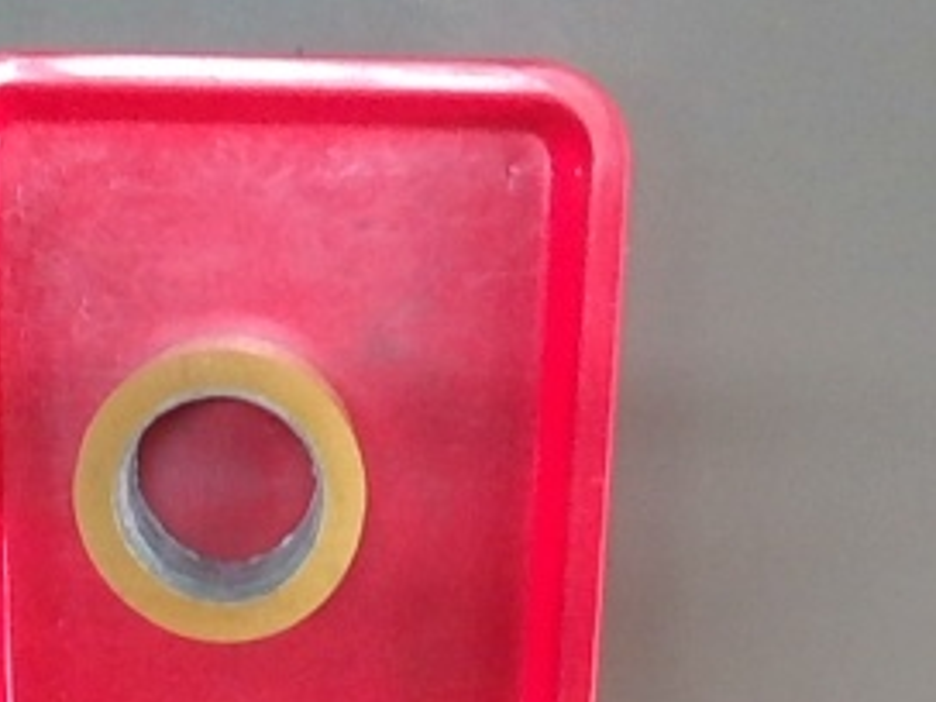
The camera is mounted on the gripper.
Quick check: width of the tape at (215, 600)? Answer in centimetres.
11.1
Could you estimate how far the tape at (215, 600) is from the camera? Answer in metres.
0.509
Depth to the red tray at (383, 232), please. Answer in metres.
0.527
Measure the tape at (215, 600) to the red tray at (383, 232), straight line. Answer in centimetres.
15.8
